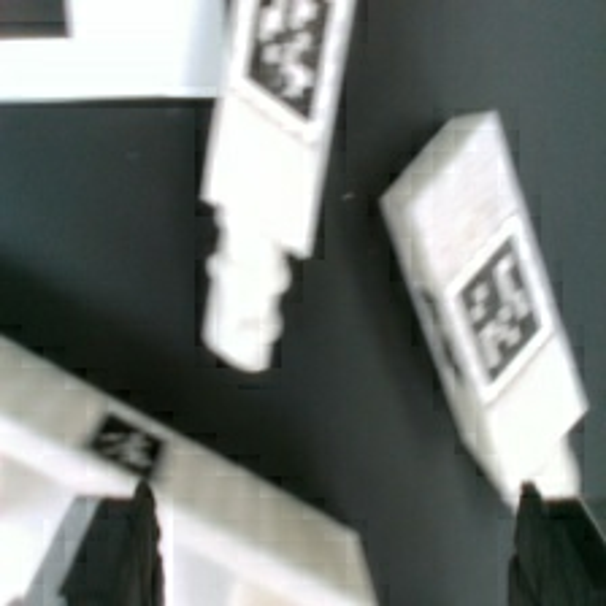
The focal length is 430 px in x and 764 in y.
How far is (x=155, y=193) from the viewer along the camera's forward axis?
0.497 feet

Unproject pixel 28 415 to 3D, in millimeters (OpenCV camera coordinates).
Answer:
(-85, 20, 131)

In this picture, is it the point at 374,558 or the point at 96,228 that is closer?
the point at 96,228

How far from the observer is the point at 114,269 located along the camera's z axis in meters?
0.151

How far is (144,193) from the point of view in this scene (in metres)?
0.151

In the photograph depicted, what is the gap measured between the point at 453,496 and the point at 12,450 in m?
0.153

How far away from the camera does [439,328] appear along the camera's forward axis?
156mm

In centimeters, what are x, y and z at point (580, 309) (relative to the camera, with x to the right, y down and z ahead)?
(10.7, 0.3, 16.9)

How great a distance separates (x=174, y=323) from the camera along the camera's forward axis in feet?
0.510

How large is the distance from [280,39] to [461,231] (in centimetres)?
6.9

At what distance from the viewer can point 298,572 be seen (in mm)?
144

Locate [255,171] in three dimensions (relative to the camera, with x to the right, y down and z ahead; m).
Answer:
(-0.016, -0.022, 0.133)

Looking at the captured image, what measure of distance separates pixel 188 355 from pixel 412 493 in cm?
9.2

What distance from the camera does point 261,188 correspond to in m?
0.134

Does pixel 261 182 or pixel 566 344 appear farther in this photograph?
pixel 566 344

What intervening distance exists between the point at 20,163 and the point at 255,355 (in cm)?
9.0

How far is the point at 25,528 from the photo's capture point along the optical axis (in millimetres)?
153

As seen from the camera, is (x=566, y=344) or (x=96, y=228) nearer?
(x=96, y=228)

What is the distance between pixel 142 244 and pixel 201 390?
36 millimetres

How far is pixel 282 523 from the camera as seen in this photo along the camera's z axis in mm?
156
